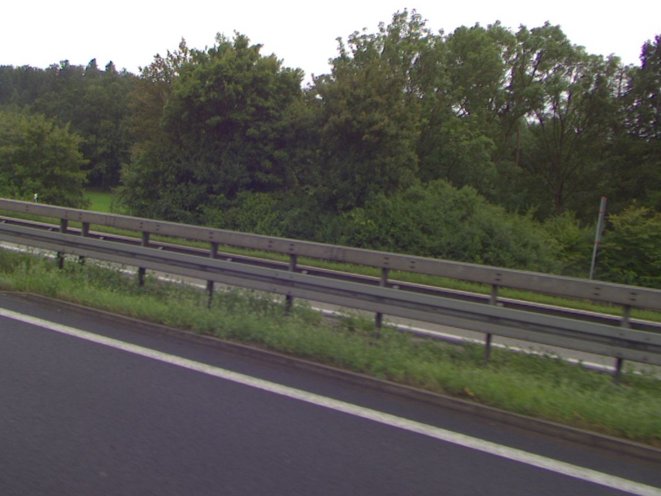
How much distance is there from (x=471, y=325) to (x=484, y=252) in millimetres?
16863

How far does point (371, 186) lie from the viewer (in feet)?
83.9

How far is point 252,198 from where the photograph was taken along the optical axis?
27.5 meters

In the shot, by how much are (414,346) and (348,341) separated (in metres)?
0.88

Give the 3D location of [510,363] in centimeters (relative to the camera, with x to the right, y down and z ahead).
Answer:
(226, 141, 816)

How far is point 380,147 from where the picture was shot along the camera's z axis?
85.6 ft

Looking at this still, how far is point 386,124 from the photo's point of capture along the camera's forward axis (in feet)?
79.1

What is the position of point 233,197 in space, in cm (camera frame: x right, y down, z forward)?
(-477, -236, 2926)

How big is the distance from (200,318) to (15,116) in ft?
118

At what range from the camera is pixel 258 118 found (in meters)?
28.9

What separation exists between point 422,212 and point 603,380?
710 inches

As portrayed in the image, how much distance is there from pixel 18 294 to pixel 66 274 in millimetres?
951

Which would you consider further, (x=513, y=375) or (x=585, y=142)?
(x=585, y=142)

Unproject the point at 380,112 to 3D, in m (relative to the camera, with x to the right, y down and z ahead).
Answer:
(1.99, -5.37, 25.08)

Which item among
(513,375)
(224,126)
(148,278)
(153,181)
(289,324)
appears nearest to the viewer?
(513,375)

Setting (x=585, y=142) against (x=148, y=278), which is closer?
(x=148, y=278)

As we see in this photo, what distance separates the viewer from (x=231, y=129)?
28.2 m

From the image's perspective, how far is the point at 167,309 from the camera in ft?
25.6

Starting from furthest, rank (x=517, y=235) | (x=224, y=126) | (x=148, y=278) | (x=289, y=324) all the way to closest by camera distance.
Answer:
(x=224, y=126)
(x=517, y=235)
(x=148, y=278)
(x=289, y=324)

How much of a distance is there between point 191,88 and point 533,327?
2296 centimetres

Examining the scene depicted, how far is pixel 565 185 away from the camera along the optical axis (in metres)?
55.6

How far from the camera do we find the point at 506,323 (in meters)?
7.15

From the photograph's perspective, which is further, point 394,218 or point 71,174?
point 71,174
